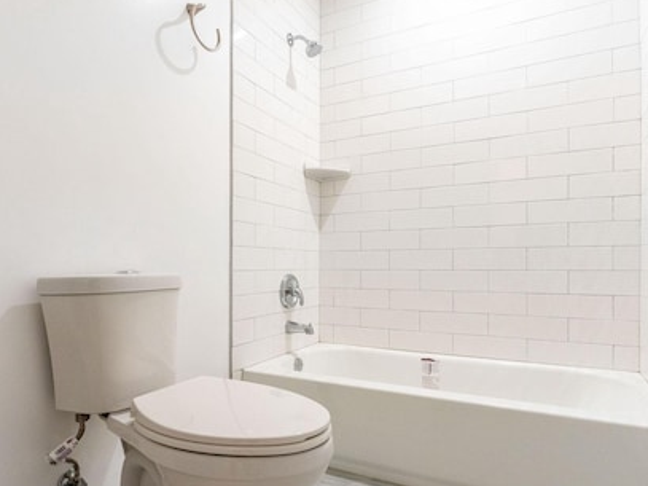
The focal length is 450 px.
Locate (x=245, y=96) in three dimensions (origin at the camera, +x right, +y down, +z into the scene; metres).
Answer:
(-0.36, -0.66, 2.04)

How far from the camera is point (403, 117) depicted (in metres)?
2.42

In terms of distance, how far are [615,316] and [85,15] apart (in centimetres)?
228

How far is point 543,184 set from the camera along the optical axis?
2.12 metres

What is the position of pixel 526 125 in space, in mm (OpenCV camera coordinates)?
(934, -544, 2156)

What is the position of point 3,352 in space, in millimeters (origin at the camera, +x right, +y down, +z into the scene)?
(-808, 278, 1095)

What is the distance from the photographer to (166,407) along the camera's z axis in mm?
1055

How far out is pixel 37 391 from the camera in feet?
3.83

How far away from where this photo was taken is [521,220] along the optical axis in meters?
2.15

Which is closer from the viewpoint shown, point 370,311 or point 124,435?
point 124,435

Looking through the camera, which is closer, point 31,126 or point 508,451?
point 31,126

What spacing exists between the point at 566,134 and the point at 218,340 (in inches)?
69.7

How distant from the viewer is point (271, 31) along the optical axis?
224 centimetres

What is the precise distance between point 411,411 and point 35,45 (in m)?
1.64

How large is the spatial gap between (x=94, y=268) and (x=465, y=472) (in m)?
1.39

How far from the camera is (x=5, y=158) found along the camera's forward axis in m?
1.11

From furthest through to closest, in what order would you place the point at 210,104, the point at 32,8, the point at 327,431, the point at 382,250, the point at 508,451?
the point at 382,250
the point at 210,104
the point at 508,451
the point at 32,8
the point at 327,431

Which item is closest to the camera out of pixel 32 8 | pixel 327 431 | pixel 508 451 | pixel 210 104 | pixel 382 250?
pixel 327 431

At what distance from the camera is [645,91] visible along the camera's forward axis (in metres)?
1.89

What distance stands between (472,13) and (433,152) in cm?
69

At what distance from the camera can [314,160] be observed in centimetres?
259

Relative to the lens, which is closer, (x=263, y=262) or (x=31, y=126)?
(x=31, y=126)

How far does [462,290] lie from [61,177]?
70.7 inches
